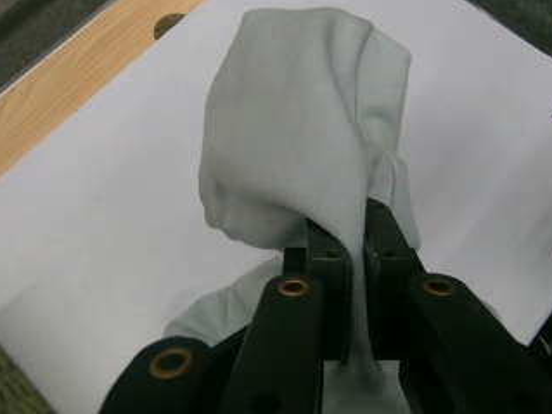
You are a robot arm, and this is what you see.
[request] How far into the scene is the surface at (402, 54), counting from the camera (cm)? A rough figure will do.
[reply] Around 14 centimetres
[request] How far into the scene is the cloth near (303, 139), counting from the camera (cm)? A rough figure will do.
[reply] Around 10 centimetres
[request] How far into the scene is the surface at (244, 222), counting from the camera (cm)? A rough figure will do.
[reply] Around 14 centimetres
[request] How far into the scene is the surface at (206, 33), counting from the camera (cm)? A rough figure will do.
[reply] Around 44 centimetres
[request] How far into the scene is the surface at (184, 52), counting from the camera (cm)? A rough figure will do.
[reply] Around 43 centimetres
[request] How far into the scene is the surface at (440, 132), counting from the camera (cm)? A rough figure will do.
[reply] Around 38 centimetres
